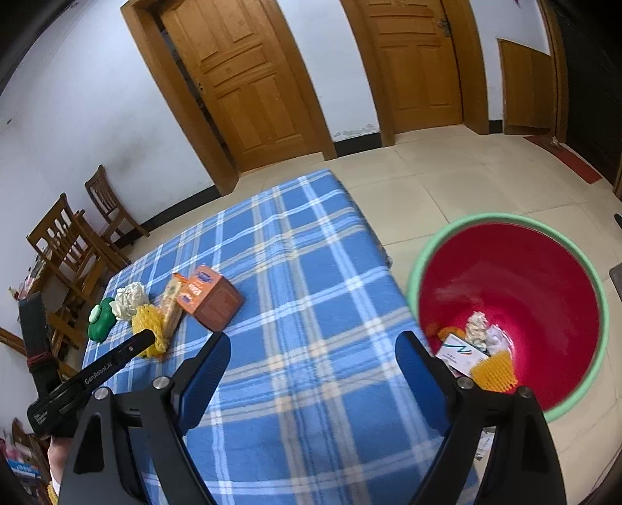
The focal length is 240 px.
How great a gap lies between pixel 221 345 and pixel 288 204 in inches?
10.63

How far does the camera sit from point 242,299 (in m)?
0.24

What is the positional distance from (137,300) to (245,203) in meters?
0.23

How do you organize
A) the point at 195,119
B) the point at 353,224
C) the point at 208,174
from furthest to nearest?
the point at 208,174 → the point at 195,119 → the point at 353,224

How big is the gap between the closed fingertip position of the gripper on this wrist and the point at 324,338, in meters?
0.06

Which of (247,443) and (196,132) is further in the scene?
(196,132)

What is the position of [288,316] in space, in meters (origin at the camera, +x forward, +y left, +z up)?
(0.212, 0.021, -0.042)

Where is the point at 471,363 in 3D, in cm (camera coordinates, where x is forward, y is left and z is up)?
(31.0, -26.6, -15.7)

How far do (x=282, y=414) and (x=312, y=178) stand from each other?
33.0 centimetres

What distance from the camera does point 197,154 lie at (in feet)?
5.02

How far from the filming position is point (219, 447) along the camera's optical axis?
0.15 meters

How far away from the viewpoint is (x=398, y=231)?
992 millimetres

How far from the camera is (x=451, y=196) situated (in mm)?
1026

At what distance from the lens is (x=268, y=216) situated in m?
0.33

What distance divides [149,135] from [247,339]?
1.98 m

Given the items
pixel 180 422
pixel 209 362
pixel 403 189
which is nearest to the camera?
pixel 180 422

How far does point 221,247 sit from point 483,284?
40.8cm

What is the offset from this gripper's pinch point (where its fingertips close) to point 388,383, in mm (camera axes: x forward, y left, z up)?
(18, -52, -42)

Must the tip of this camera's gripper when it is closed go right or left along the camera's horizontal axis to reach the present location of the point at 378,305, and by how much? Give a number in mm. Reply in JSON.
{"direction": "right", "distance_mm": 54}

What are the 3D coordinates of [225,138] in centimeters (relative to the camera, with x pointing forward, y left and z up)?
(174.5, 75.0, 113.7)

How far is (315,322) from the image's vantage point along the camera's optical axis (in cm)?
19.9

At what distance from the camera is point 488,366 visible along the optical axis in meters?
0.28

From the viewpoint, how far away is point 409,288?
21.9 centimetres

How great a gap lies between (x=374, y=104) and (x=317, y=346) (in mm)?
1686

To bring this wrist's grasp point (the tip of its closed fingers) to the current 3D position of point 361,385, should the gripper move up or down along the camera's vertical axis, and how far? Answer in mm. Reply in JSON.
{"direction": "down", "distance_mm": 45}

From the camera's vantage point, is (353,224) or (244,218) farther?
(244,218)

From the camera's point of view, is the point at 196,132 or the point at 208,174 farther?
the point at 208,174
